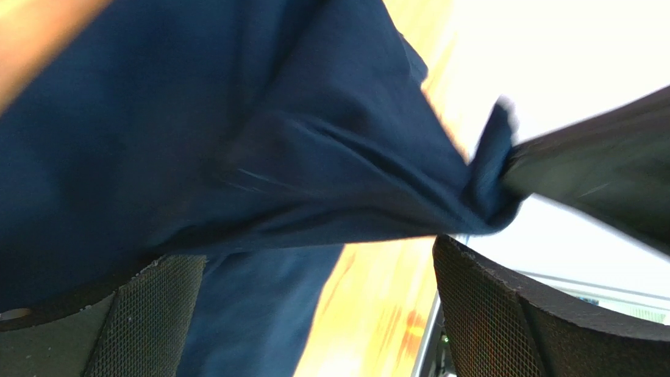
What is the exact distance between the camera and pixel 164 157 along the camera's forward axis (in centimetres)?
13.5

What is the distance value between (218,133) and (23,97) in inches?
2.52

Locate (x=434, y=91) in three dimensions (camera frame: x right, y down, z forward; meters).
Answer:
(0.105, -0.103, 0.425)

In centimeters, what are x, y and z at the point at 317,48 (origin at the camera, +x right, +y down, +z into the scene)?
(-0.8, -6.1, 17.3)

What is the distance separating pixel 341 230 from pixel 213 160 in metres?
0.055

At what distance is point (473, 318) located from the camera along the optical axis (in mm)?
110

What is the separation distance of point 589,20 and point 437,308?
0.401m

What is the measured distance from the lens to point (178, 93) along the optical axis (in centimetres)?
13.8

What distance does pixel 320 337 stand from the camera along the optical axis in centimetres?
25.6

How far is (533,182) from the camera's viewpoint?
0.455 ft

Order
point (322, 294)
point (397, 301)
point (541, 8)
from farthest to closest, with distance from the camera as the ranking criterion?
point (541, 8) → point (397, 301) → point (322, 294)

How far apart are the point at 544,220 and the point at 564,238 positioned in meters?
0.050

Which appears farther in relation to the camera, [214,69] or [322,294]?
[322,294]

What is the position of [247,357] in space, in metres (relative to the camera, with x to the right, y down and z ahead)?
(-0.041, 0.078, 0.181)

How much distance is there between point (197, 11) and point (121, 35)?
0.032 meters

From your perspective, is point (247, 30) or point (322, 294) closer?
point (247, 30)

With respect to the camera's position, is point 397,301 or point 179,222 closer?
point 179,222

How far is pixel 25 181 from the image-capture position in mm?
100

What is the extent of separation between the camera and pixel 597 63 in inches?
19.95

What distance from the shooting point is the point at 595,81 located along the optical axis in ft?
1.712

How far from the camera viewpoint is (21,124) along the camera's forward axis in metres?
0.098

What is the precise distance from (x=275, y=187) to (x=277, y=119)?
1.08 inches

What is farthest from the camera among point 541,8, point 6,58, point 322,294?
point 541,8
